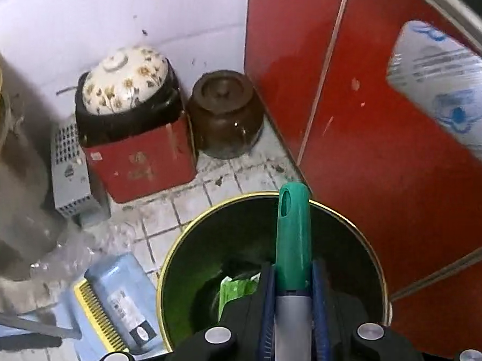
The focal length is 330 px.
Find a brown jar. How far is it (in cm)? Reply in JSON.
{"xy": [226, 112], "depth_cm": 78.8}
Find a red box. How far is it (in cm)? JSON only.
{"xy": [143, 160], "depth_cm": 72.6}
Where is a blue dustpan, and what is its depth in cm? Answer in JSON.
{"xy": [122, 303], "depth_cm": 68.7}
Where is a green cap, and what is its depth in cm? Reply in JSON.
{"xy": [292, 238], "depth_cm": 11.8}
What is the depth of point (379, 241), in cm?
57.6
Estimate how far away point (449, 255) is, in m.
0.408
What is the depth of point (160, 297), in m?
0.294
